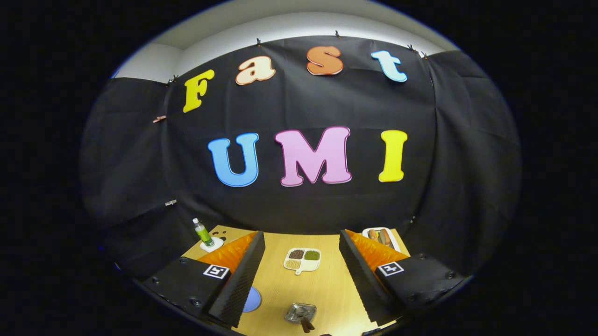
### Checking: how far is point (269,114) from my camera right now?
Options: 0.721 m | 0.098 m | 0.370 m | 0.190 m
0.721 m

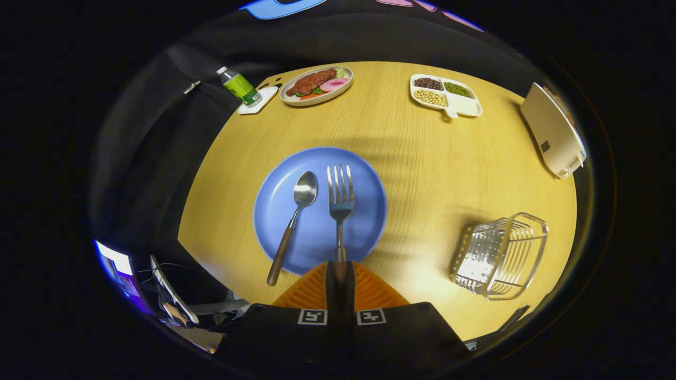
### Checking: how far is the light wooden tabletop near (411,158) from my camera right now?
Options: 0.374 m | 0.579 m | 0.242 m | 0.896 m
0.242 m

